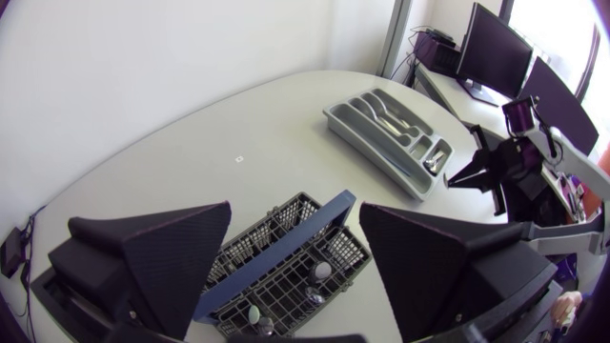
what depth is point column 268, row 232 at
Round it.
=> 28 centimeters
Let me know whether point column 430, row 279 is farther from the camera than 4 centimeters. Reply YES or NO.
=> YES
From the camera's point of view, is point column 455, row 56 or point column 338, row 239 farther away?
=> point column 455, row 56
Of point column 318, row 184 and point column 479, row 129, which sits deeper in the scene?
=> point column 318, row 184
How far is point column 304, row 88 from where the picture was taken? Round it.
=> 76 centimeters
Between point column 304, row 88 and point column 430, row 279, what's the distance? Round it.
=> 77 centimeters
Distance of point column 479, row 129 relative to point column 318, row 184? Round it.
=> 36 centimeters
